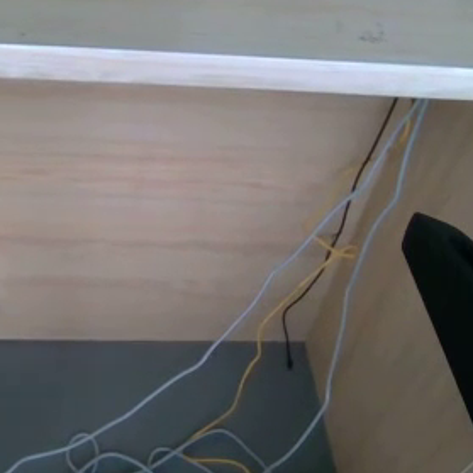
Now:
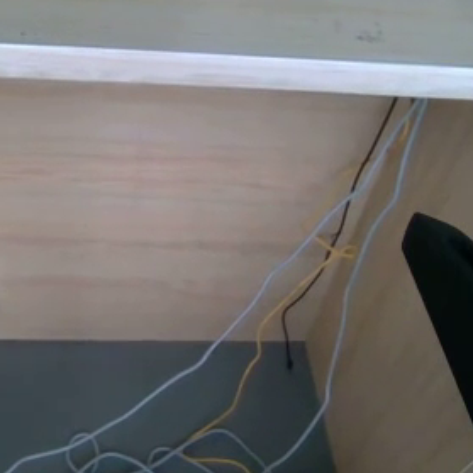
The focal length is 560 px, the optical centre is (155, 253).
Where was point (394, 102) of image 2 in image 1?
[394, 102]
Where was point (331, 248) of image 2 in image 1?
[331, 248]
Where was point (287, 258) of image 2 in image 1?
[287, 258]
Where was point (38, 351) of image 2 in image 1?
[38, 351]
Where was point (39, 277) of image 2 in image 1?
[40, 277]
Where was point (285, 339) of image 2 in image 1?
[286, 340]
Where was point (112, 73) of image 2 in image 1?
[113, 74]
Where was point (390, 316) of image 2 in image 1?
[391, 316]
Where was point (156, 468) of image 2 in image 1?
[156, 469]
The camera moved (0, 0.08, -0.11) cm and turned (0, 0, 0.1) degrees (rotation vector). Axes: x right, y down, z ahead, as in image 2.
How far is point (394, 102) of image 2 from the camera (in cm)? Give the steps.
In image 1: (394, 102)
Lens distortion: small
With the camera's turn undone = (394, 102) rotated by (0, 0, -0.1) degrees = (394, 102)
Disparity in x = 394 - 394 = 0 px, too small to triangulate
Depth ≈ 84.2 cm
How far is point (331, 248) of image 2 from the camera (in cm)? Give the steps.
In image 1: (331, 248)
Lens distortion: small
With the camera's turn undone = (331, 248) rotated by (0, 0, -0.1) degrees = (331, 248)
Disparity in x = 331 - 331 = 0 px, too small to triangulate
Depth ≈ 103.8 cm
